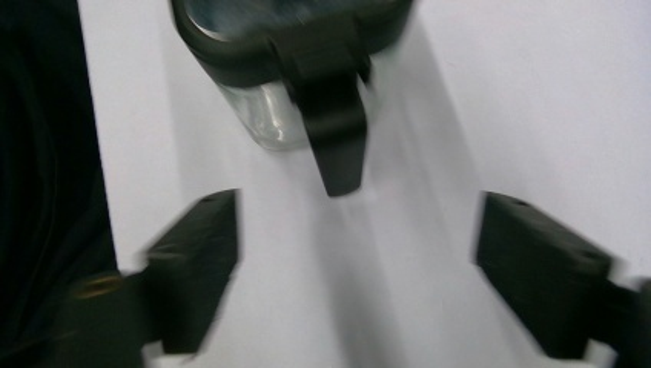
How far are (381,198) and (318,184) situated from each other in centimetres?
3.3

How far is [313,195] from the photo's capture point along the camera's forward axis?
172 mm

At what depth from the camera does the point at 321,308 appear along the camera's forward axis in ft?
0.527

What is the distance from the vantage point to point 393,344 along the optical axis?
0.157 metres

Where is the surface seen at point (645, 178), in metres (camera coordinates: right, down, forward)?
(0.167, -0.003, 0.173)

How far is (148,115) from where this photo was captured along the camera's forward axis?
17.9 centimetres

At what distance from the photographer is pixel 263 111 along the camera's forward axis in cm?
17.8

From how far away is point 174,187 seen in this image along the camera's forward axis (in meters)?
0.171

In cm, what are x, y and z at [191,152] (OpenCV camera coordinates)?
(-7.0, -1.6, 17.5)

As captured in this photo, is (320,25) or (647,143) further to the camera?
(647,143)

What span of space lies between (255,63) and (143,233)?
0.380 ft

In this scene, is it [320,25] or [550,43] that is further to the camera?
[550,43]

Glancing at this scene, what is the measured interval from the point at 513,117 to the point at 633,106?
0.067m

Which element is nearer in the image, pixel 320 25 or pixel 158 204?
pixel 320 25

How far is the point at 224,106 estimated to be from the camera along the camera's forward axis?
0.181m

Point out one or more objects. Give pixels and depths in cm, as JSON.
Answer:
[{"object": "latch", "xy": [332, 131], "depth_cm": 9.4}]

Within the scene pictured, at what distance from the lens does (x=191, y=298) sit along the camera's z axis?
0.066 meters

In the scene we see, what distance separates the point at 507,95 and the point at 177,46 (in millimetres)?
187
